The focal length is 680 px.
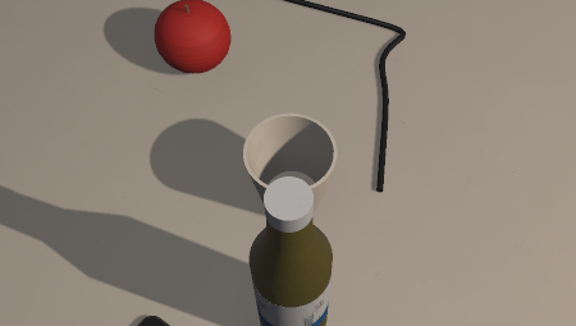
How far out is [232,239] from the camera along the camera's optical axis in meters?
0.652

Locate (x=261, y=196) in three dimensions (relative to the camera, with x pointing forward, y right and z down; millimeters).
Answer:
(623, -23, 30)

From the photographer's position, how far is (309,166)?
2.193ft

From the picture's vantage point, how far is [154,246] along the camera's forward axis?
65.1 centimetres

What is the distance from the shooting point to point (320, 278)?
0.479 m

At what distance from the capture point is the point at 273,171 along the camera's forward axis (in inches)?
26.52

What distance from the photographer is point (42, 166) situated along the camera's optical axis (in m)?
0.696

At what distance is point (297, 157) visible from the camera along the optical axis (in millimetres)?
666

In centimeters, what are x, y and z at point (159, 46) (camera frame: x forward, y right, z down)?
(71.2, -12.9, -11.8)

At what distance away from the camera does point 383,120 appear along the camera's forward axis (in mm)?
709

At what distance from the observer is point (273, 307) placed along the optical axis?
50.8 cm
